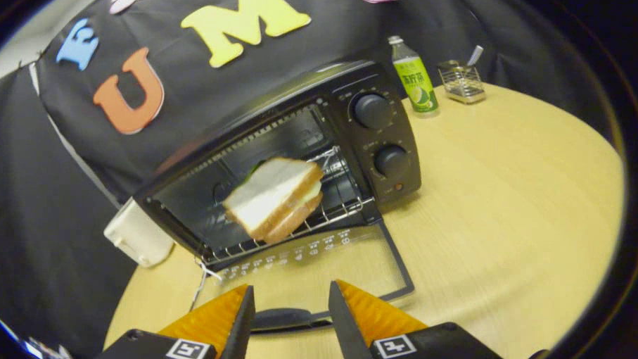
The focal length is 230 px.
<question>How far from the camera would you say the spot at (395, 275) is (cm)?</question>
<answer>About 19.9 cm.</answer>
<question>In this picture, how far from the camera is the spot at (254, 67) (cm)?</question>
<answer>I'd estimate 56.4 cm.</answer>
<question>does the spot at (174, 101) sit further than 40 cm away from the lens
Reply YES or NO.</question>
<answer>YES</answer>
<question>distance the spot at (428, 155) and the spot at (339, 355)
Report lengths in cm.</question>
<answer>My estimate is 35.2 cm.</answer>
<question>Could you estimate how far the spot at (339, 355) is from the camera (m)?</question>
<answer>About 0.142 m from the camera.</answer>
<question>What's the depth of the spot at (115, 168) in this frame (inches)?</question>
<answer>It's about 24.0 in away.</answer>
